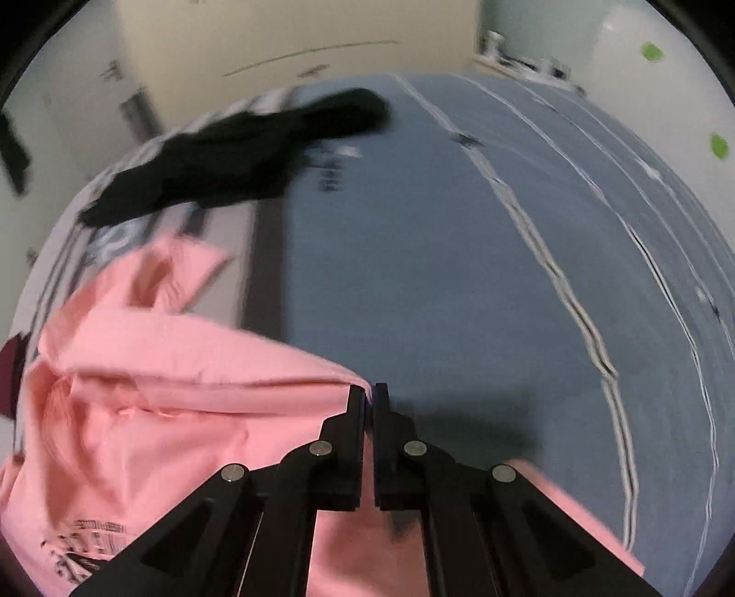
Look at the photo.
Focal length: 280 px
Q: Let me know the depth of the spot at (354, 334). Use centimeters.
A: 20
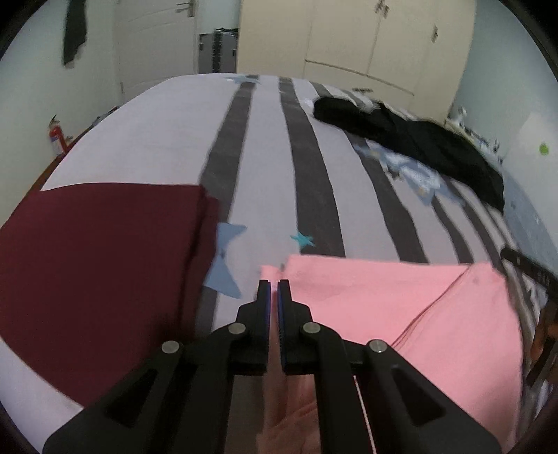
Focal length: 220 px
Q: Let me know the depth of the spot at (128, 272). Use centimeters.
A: 11
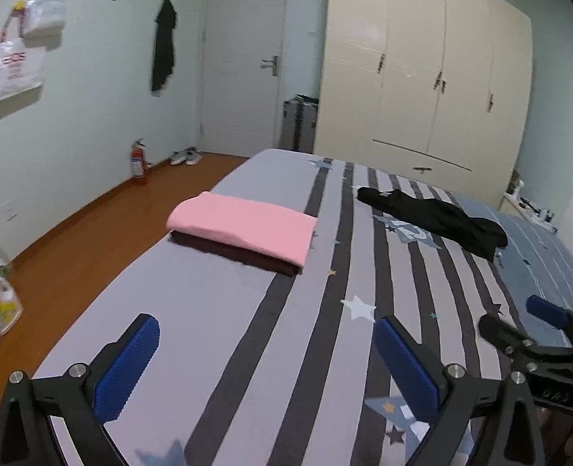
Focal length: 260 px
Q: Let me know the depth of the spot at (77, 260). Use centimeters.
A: 101
